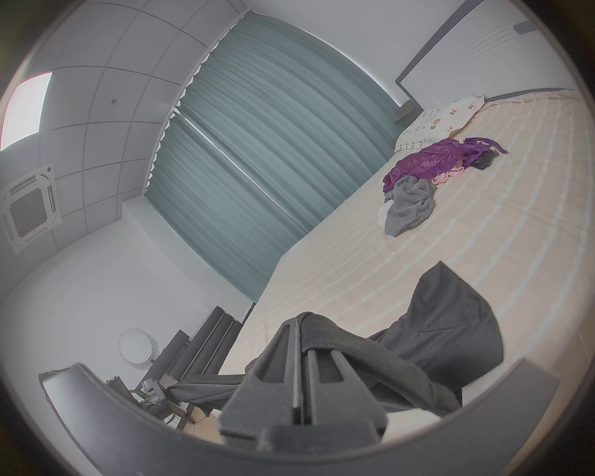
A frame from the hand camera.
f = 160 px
<question>From where this photo was taken, how far away is the spot at x=322, y=137? Use a full sentence.</question>
<answer>Along the camera's viewing axis, the spot at x=322, y=137 is 4.7 feet out.</answer>
<question>Let me know the depth of the spot at x=175, y=199. Use a full sentence.</question>
<answer>As far as I can tell, the spot at x=175, y=199 is 6.8 feet from the camera.</answer>
<question>the spot at x=273, y=105 further than 9.4 feet from cam</question>
<answer>No.</answer>
